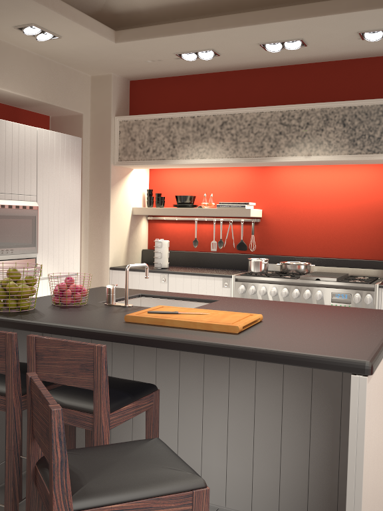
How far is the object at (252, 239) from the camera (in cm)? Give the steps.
Opposite edges: (251, 222), (254, 252)
Physical span ~ 31.2 cm
Apparent span = sqrt((254 - 251)**2 + (252 - 222)**2) = 30 px
Focal length ~ 590 px
Depth = focal length * physical span / apparent span = 590 * 31.2 / 30 = 613.6 cm
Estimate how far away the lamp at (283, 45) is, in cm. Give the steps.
Opposite edges: (264, 49), (305, 43)
Physical span ~ 34.5 cm
Apparent span = sqrt((305 - 264)**2 + (49 - 43)**2) = 41 px
Depth = focal length * physical span / apparent span = 590 * 34.5 / 41 = 496.5 cm
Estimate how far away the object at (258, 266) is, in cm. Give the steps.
Opposite edges: (248, 265), (268, 265)
Physical span ~ 19.0 cm
Apparent span = 268 - 248 = 20 px
Depth = focal length * physical span / apparent span = 590 * 19.0 / 20 = 560.5 cm
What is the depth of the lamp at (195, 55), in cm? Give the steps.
Opposite edges: (181, 58), (217, 54)
Physical span ~ 32.8 cm
Apparent span = sqrt((217 - 181)**2 + (58 - 54)**2) = 36 px
Depth = focal length * physical span / apparent span = 590 * 32.8 / 36 = 537.6 cm
